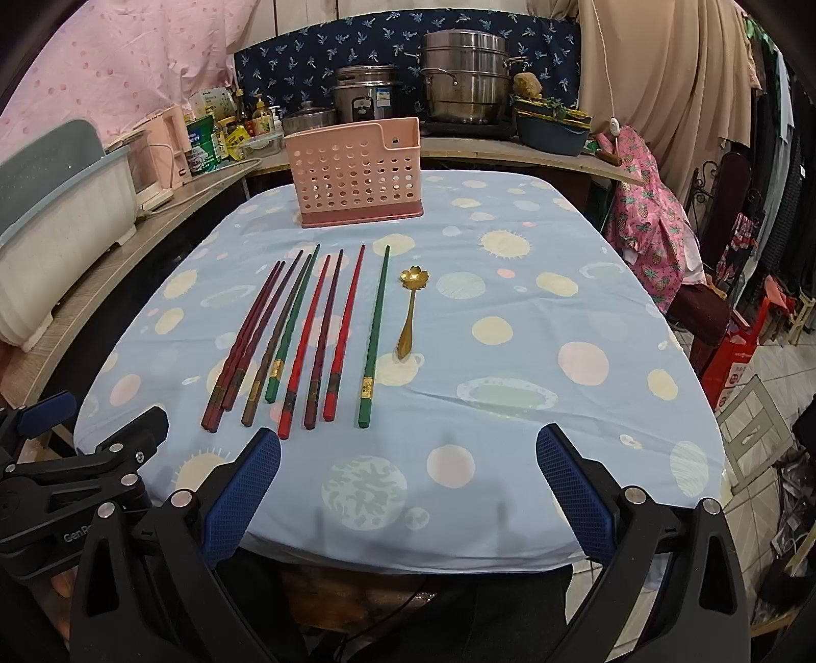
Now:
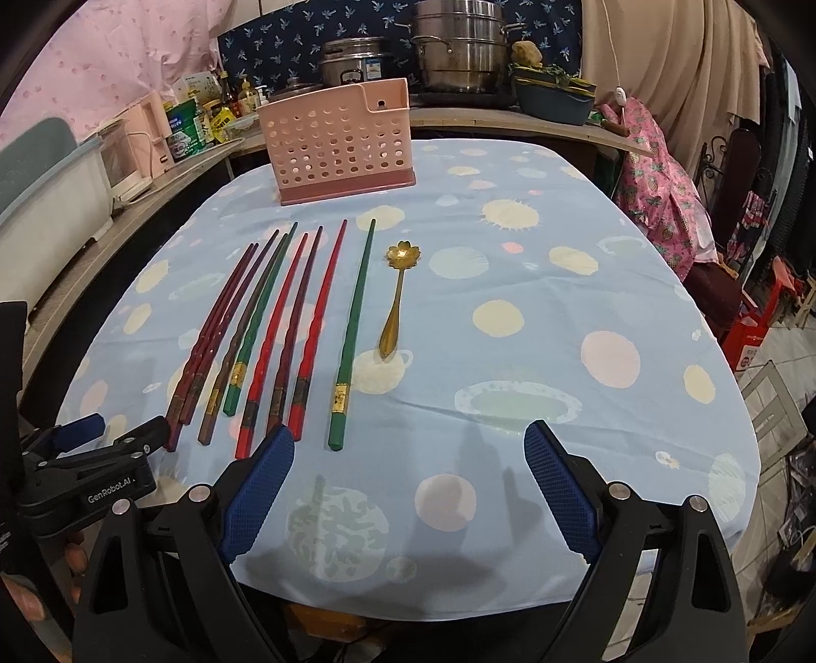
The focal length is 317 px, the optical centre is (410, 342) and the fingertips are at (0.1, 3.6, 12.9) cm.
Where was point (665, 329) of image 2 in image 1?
[634, 340]
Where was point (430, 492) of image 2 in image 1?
[439, 459]
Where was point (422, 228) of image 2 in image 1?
[429, 254]
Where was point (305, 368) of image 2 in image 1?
[337, 365]
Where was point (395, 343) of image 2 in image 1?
[410, 348]
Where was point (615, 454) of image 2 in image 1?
[587, 436]
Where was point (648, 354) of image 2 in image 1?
[617, 360]
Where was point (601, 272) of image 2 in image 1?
[580, 293]
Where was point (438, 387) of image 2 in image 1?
[444, 381]
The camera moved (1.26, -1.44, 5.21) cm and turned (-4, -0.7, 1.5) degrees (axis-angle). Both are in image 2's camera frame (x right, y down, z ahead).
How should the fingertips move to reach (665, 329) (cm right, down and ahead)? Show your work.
Same point in image 1: (634, 340)
Lens distortion: too large to triangulate
Depth ≈ 19.3 cm
Right of the camera ≈ 20.6 cm
Down from the camera ≈ -1.0 cm
From the fingertips = (right, down, depth) - fingertips = (20.6, -1.0, 19.3) - (0.1, 3.6, 12.9) = (20.5, -4.6, 6.4) cm
If I closed now, would that point be between the fingertips? no
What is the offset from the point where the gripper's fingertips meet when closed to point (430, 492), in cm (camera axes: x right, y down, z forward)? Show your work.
Same point in image 1: (439, 459)
Lens distortion: too large to triangulate
Depth ≈ 14.5 cm
Right of the camera ≈ 1.0 cm
Down from the camera ≈ 7.5 cm
From the fingertips = (right, down, depth) - fingertips = (1.0, 7.5, 14.5) - (0.1, 3.6, 12.9) = (0.9, 3.9, 1.6) cm
If I closed now, would that point be between the fingertips? no
